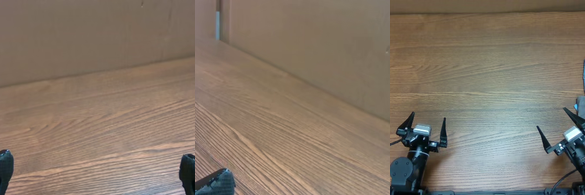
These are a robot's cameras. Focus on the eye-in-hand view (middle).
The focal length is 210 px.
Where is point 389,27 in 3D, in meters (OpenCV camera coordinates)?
(0.257, -0.187, 0.522)

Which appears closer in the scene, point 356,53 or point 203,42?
point 356,53

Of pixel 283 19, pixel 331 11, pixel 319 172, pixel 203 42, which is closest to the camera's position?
pixel 319 172

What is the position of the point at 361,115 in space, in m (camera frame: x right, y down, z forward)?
(0.207, 0.055, 0.599)

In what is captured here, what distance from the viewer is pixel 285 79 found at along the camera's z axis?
0.76 meters

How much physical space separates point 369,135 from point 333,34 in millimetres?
330

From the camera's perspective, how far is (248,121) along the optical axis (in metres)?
0.48

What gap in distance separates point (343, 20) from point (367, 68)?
0.16 m

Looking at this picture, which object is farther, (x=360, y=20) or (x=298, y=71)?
(x=298, y=71)

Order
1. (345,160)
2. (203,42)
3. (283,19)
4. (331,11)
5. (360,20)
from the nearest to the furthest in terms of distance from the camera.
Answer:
(345,160) → (360,20) → (331,11) → (283,19) → (203,42)

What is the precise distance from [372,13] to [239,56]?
0.55m

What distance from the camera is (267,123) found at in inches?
18.93

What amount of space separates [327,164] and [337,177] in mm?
35

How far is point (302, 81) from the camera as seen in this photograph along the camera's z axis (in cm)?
77.0

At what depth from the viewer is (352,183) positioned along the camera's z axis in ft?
1.15

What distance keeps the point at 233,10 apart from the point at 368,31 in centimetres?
62.8

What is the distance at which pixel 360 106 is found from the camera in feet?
2.12

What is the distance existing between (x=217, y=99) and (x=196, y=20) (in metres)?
0.64

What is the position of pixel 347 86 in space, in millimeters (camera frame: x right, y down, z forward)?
(178, -35, 663)

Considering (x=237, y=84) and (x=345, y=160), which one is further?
(x=237, y=84)

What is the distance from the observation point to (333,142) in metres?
0.45

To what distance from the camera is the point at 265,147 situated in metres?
0.41

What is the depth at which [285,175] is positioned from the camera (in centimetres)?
34.9
